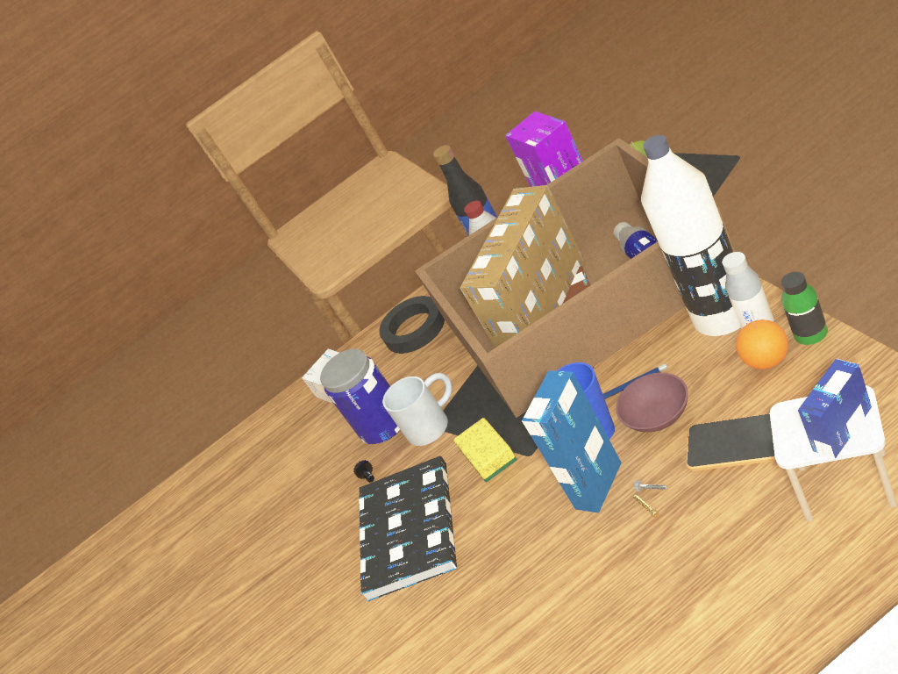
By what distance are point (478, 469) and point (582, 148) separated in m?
2.15

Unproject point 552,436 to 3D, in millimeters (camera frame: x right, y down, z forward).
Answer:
(126, 120, 1320)

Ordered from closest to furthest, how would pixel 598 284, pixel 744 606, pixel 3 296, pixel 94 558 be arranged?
1. pixel 744 606
2. pixel 598 284
3. pixel 94 558
4. pixel 3 296

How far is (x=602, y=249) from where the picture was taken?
179.5 cm

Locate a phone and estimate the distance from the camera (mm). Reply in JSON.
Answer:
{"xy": [730, 443], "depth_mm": 1387}

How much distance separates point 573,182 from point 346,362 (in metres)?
0.48

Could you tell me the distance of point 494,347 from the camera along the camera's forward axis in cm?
174.0

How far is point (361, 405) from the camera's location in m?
1.64

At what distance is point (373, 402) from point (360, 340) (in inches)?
11.46

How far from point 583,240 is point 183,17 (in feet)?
7.11

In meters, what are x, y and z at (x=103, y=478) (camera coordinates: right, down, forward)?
(-1.064, 0.435, 3.360)

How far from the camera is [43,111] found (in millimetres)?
3429

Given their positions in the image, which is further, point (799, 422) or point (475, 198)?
point (475, 198)

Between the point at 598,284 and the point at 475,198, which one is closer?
the point at 598,284

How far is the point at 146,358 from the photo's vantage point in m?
3.77

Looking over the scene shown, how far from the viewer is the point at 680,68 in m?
3.57

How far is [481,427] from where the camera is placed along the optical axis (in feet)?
5.18

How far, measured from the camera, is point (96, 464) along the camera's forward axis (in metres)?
3.43

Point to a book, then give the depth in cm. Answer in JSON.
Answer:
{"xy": [405, 529], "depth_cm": 151.7}
